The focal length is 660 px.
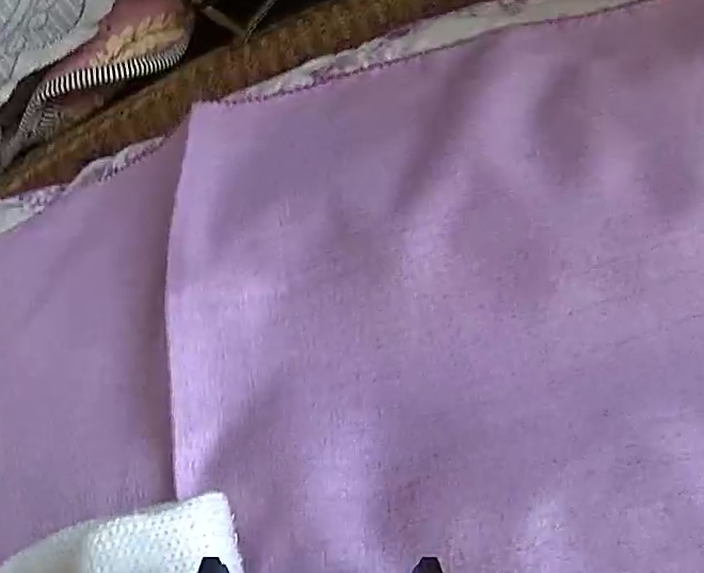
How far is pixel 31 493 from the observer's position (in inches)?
7.05

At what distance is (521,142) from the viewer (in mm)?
193

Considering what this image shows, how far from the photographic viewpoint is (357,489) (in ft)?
0.462

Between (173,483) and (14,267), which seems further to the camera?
(14,267)

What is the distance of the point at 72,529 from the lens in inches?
6.21

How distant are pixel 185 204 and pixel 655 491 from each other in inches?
6.60

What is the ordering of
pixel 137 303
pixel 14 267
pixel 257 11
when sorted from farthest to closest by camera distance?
pixel 257 11 > pixel 14 267 > pixel 137 303

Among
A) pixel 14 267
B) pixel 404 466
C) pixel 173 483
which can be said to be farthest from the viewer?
pixel 14 267

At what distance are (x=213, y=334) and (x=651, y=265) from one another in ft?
0.390

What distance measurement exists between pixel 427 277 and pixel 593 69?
105mm

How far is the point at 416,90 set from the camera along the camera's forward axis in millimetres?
235

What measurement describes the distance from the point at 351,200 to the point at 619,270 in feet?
0.274

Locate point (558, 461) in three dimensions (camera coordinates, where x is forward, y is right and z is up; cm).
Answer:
(12.9, 4.4, -3.5)

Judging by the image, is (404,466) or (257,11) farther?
(257,11)

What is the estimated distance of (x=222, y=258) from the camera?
19.9 cm

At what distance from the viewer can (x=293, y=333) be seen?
17.6cm

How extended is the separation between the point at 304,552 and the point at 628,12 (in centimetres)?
23.5

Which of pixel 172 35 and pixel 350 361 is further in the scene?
pixel 172 35

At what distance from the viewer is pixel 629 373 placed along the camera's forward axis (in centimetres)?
13.8

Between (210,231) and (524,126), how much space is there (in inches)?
4.11

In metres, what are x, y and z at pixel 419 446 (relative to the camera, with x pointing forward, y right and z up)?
(0.143, 0.015, -0.036)

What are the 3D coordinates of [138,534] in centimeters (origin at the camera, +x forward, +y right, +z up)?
(13.2, -4.8, -5.4)

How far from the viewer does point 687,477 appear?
11.7 centimetres
